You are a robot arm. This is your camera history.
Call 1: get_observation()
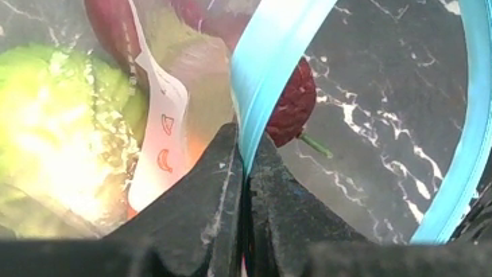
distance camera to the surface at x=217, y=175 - 0.11 metres.
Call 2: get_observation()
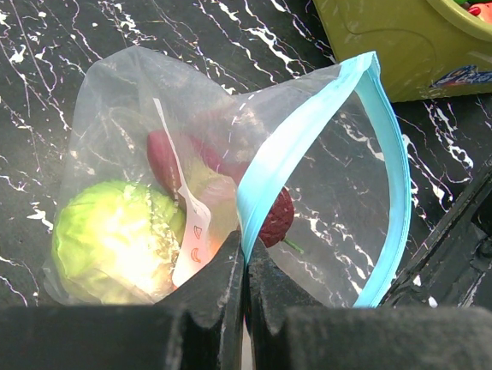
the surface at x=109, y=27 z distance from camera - 0.39 metres.
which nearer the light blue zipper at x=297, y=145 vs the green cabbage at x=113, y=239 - The light blue zipper.
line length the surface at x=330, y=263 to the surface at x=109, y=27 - 0.34 metres.
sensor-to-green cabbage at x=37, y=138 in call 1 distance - 0.24 metres.
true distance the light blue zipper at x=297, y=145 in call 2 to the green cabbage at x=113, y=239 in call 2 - 0.17 metres.
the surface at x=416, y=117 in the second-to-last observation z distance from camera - 0.41 metres.
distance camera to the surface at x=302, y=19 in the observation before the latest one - 0.12 metres.
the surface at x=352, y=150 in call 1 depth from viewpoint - 0.39 metres.
